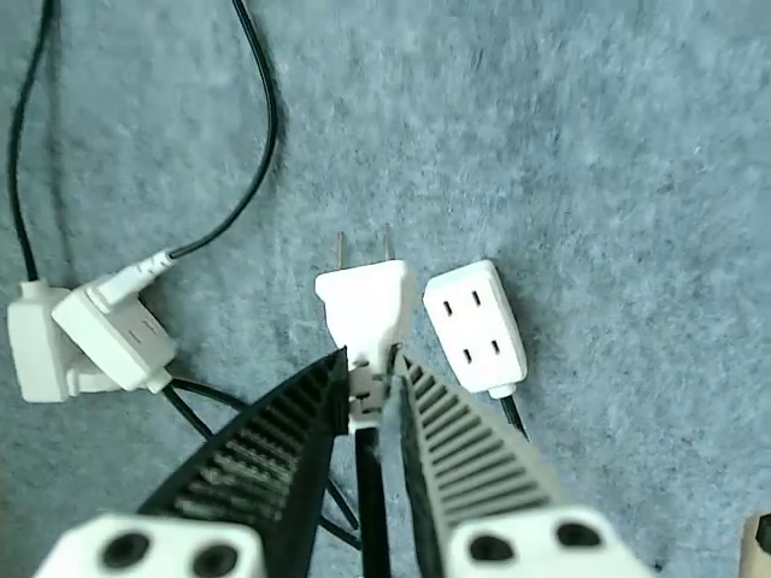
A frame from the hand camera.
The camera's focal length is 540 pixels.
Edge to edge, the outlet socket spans thirty-one millimetres.
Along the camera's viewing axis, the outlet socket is two hundred fourteen millimetres out.
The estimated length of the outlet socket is fifty-eight millimetres.
